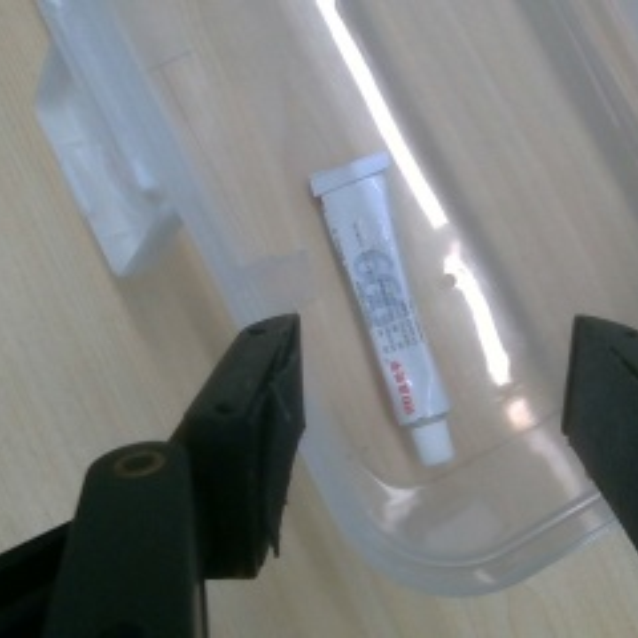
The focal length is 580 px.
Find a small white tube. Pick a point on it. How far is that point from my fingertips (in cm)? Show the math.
Where the fingertips would meet: at (427, 352), depth: about 11.2 cm
Small white tube: at (381, 304), depth: about 22.9 cm
Forward = object depth - fingertip depth = 22.9 - 11.2 = 11.7 cm
Right of the fingertips: about -0.9 cm
Down from the fingertips: about -1.2 cm
Distance = sqrt(forward^2 + right^2 + down^2) = sqrt(11.7^2 + (-0.9)^2 + (-1.2)^2) = 11.8 cm
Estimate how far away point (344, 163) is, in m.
0.25
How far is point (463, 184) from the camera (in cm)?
25.4
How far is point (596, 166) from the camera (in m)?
0.26
